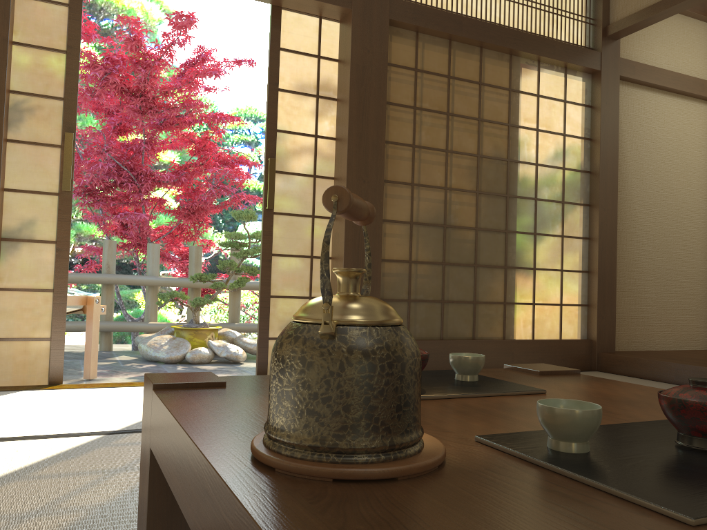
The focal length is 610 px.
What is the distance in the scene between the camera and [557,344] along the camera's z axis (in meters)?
4.37

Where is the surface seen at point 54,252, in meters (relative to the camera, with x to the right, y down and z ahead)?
(-1.55, -0.06, 3.16)

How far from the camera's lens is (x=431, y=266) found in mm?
3998

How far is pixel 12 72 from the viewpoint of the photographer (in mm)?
3101

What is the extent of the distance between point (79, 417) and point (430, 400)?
5.88ft

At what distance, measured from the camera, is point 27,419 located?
229 cm

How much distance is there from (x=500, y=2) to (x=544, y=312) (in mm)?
2210

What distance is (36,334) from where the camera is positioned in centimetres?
312

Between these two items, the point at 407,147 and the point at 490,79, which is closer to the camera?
the point at 407,147

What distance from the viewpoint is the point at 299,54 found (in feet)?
12.3

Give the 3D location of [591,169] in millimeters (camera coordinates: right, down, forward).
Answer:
(1786, -718, 4597)

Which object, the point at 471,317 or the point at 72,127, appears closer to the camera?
the point at 72,127

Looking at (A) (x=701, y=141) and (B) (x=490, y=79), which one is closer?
(B) (x=490, y=79)

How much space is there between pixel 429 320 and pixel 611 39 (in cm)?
259

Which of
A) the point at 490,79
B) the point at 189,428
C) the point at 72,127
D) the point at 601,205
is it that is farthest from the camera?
the point at 601,205

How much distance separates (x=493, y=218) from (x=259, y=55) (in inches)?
277

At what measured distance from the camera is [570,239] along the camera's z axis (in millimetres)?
4510

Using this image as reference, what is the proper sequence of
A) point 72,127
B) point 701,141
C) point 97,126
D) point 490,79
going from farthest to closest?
point 97,126, point 701,141, point 490,79, point 72,127

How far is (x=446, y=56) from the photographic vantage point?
13.4 ft

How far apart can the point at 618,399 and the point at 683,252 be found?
446 cm

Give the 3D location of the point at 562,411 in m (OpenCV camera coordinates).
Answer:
(0.24, 0.17, 0.70)

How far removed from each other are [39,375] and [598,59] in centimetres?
427

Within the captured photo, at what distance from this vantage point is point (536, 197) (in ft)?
14.4
